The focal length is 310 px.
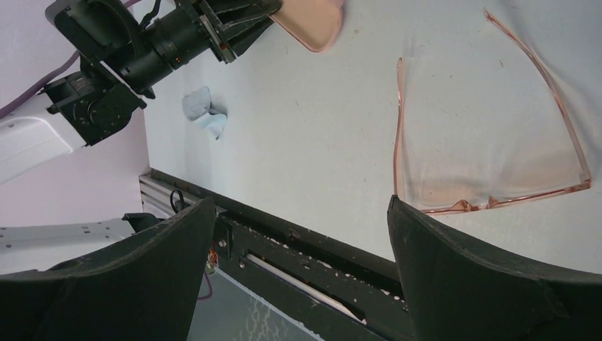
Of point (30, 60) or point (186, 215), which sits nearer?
point (186, 215)

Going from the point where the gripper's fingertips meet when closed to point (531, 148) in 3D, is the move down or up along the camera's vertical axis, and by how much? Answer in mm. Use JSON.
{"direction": "up", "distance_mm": 34}

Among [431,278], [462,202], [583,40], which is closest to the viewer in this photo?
[431,278]

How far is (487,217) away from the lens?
27.2 centimetres

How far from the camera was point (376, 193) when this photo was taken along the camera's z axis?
1.130ft

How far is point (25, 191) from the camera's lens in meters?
0.644

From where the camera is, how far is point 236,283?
57.2 cm

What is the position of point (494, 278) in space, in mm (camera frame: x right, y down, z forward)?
(42, 24, 66)

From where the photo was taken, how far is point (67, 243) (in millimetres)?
409

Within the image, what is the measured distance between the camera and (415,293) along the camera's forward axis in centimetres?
11.1

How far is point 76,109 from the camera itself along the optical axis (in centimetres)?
32.2

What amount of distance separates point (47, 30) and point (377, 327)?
0.812 m

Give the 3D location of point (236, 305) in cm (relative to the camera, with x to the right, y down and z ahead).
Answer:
(-12.9, 25.9, 58.7)

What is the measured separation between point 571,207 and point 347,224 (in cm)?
21.4

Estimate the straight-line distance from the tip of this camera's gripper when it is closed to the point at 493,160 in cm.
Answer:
20.1

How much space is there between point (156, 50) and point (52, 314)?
35.0 centimetres

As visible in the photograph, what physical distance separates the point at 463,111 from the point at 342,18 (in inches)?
6.45

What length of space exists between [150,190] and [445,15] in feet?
2.456

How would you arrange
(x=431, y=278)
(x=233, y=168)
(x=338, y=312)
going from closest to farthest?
(x=431, y=278), (x=338, y=312), (x=233, y=168)

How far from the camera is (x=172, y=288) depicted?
0.327 feet

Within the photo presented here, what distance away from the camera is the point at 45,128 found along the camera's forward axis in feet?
1.044

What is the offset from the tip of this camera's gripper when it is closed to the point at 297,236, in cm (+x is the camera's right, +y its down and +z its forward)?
(-0.8, 7.9, 30.1)

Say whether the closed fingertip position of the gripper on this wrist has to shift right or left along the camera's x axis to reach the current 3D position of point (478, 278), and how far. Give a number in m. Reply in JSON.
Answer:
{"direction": "right", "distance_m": 0.043}

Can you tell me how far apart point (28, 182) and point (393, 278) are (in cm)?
75.5

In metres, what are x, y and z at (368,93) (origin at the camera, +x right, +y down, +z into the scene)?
(0.069, -0.083, 0.329)

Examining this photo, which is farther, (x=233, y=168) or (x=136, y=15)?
(x=136, y=15)

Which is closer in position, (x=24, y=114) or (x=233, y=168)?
(x=24, y=114)
